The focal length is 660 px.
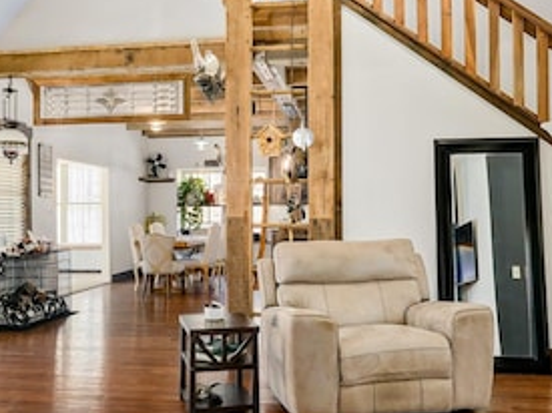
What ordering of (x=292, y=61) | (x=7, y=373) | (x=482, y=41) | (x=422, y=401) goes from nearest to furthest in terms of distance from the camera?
1. (x=422, y=401)
2. (x=7, y=373)
3. (x=482, y=41)
4. (x=292, y=61)

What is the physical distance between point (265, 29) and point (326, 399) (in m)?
3.32

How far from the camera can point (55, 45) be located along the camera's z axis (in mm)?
6840

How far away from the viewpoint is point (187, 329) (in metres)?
3.57

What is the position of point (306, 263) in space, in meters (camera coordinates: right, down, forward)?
(0.18, 0.35, 4.06)

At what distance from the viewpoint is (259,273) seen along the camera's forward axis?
415cm

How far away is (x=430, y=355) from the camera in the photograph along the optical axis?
358 centimetres

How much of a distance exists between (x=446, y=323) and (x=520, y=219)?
1.55m

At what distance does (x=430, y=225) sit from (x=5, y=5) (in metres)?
4.77

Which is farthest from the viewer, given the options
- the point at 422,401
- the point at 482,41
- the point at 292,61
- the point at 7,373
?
the point at 292,61

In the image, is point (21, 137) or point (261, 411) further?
point (21, 137)

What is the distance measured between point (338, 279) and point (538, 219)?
5.72 ft

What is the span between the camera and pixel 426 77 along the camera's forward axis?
4.97m

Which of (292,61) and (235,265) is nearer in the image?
(235,265)

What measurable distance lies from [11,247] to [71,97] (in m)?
2.22

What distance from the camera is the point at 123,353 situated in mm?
5170

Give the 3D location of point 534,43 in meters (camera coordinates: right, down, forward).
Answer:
(2.05, -1.30, 5.28)

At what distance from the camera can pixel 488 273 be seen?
4.89 m

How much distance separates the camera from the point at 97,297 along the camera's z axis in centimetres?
857

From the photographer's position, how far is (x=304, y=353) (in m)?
3.44

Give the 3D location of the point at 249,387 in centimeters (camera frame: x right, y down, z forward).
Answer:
(-17, 116, 421)

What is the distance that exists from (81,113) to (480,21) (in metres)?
5.02

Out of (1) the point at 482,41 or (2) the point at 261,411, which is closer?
(2) the point at 261,411
